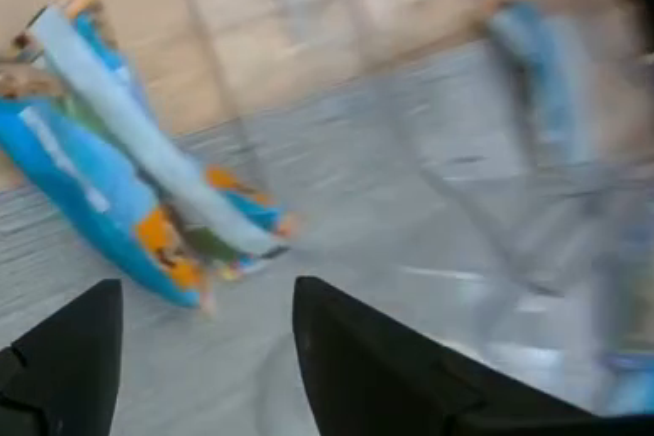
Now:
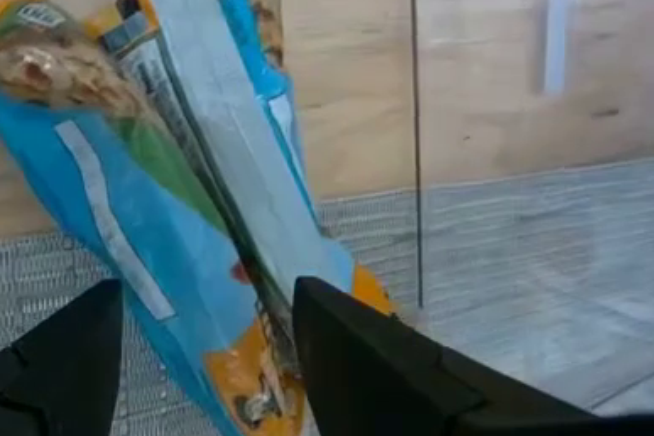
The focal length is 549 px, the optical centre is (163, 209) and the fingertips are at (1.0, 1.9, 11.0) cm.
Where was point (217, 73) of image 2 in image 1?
[85, 66]
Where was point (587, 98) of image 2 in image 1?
[329, 41]
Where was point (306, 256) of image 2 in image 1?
[180, 168]
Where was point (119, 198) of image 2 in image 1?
[64, 145]
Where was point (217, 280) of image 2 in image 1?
[130, 185]
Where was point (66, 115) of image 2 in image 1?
[27, 102]
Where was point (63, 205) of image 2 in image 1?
[28, 159]
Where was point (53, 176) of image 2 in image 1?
[20, 144]
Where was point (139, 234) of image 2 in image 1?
[81, 163]
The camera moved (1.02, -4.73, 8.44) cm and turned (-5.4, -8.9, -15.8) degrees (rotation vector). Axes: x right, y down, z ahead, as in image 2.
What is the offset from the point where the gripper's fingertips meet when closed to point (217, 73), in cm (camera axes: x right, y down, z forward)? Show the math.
Same point in image 1: (85, 66)
Lens distortion: small
Without the rotation = (85, 66) rotated by (5.4, 8.9, 15.8) degrees = (219, 6)
Shift in y = 6 - 73 = -67 px
Pixels from centre = 6 - 209 = -203 px
Depth = (focal length · move down - pixels from centre · move ahead) / shift = (549 · (-4.73) - (-203) · 8.44) / (-67) = (-2596.77 - (-1713.32)) / (-67) = -883.45 / (-67) = 13.2 cm
Right of the camera = (x - centre x) · depth / focal length = (217 - 163) · 13.2 / 549 = 1.3 cm
Down from the camera = (y - centre y) · depth / focal length = (73 - 209) · 13.2 / 549 = -3.3 cm
From the fingertips = (right, down, depth) - fingertips = (1.3, -3.3, 13.2) - (1.0, 1.9, 11.0) = (0.3, -5.2, 2.2) cm
Is that point where the fingertips would close? no
